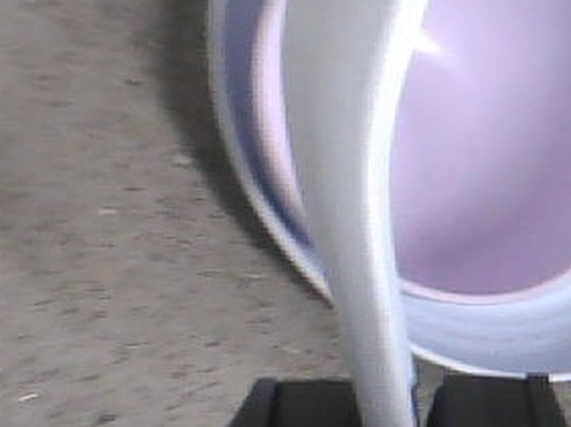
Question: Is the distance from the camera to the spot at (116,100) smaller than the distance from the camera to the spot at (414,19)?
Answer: no

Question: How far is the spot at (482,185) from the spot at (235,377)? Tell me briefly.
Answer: Somewhere around 10.9 cm.

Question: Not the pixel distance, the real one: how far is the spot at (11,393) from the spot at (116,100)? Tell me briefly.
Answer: 10.0 cm

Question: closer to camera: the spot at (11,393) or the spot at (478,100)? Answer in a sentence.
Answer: The spot at (11,393) is nearer.

